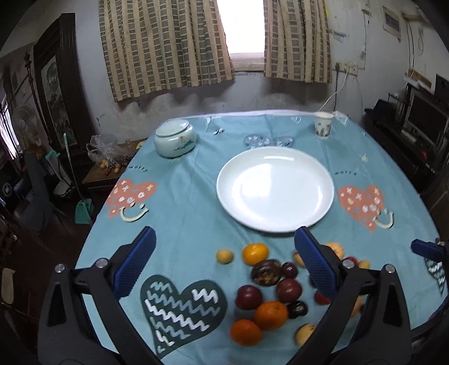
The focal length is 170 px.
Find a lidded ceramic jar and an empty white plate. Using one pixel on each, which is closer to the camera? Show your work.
Lidded ceramic jar: at (175, 137), depth ≈ 47.6 cm
Empty white plate: at (275, 189), depth ≈ 37.2 cm
Depths: 37.2 < 47.6
Closer to the camera: empty white plate
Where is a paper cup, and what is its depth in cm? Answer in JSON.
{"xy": [323, 125], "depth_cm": 48.7}
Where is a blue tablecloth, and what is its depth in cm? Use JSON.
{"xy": [182, 196], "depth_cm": 38.5}
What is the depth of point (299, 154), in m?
0.414
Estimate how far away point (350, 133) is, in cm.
52.0
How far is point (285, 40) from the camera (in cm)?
70.8
